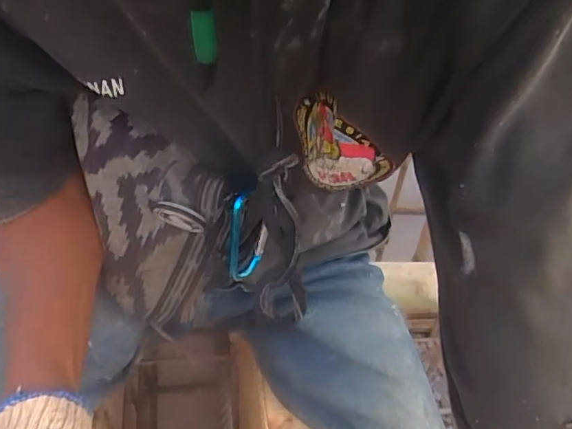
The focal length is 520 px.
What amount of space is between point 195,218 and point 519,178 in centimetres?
23.0

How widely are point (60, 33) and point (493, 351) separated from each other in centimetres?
26.5

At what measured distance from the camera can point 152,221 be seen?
1.261 ft

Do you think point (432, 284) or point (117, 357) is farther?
point (432, 284)

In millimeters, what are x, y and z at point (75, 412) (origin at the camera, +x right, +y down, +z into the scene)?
(-115, 108, 283)

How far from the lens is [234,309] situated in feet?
1.640

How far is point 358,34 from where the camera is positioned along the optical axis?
228mm

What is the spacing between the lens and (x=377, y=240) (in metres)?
0.537

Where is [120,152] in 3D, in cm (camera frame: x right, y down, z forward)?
(-11.3, -4.2, 35.4)

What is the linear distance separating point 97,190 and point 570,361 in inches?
12.08

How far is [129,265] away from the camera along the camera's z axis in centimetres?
39.3

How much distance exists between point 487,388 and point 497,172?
0.273 feet

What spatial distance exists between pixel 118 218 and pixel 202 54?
6.80 inches

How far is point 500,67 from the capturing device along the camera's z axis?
0.595 feet

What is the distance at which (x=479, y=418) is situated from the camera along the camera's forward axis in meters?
0.202

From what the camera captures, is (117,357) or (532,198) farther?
(117,357)

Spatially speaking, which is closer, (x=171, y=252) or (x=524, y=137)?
(x=524, y=137)

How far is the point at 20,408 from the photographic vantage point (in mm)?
273

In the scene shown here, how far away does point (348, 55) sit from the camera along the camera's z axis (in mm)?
240

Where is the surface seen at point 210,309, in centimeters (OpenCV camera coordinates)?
(-7.5, 9.4, 50.9)

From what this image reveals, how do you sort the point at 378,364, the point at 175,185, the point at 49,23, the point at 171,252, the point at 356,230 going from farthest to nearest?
the point at 356,230, the point at 378,364, the point at 171,252, the point at 175,185, the point at 49,23

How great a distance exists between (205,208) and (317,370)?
19.7 cm

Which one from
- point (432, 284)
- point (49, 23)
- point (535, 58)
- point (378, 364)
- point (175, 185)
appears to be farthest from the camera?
point (432, 284)
